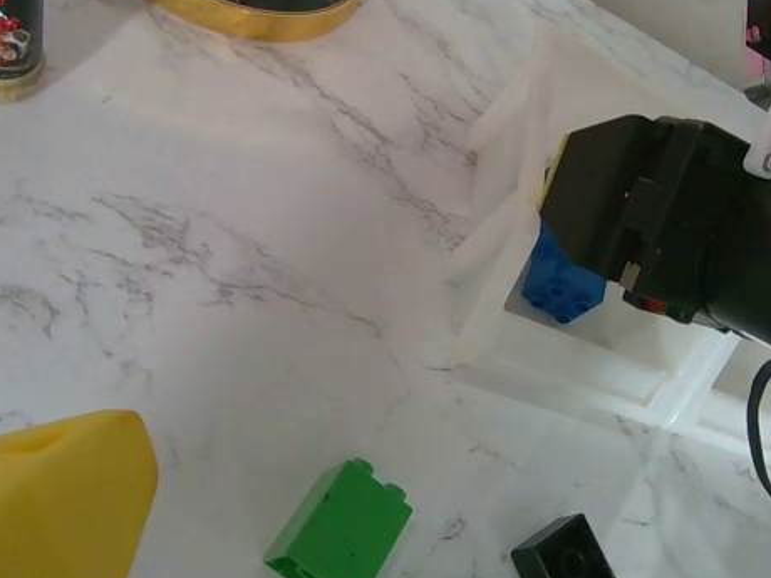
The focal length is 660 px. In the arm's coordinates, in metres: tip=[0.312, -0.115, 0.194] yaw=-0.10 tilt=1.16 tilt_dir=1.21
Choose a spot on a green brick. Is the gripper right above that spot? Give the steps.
Green brick: at (346, 528)
Going straight down, the gripper lands at: (210, 568)
Gap right in the image: about 0.037 m
Gap up in the image: about 0.013 m
Image right, in the arm's axes = (cos(yaw), sin(yaw)) = (cos(-0.10), sin(-0.10)) = (0.995, -0.100)
Image up, in the arm's axes = (-sin(yaw), cos(yaw)) = (0.100, 0.995)
Move = gap right * image right + gap up * image up = 0.037 * (0.995, -0.100) + 0.013 * (0.100, 0.995) = (0.038, 0.009) m
New position = tip + move = (0.312, -0.115) + (0.038, 0.009) = (0.350, -0.106) m
Distance to move = sqrt(0.038^2 + 0.009^2) = 0.039 m
Lined up (within 0.02 m)? 0.039 >= 0.02, so no
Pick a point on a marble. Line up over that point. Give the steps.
Marble: at (200, 238)
Going straight down, the gripper lands at: (210, 568)
Gap right in the image: about -0.034 m
Gap up in the image: about 0.126 m
Image right, in the arm's axes = (cos(yaw), sin(yaw)) = (cos(-0.10), sin(-0.10)) = (0.995, -0.100)
Image up, in the arm's axes = (-sin(yaw), cos(yaw)) = (0.100, 0.995)
Move = gap right * image right + gap up * image up = -0.034 * (0.995, -0.100) + 0.126 * (0.100, 0.995) = (-0.021, 0.129) m
New position = tip + move = (0.312, -0.115) + (-0.021, 0.129) = (0.291, 0.014) m
Distance to move = sqrt((-0.021)^2 + 0.129^2) = 0.131 m
Lined up already (within 0.02 m)? 0.131 >= 0.02, so no
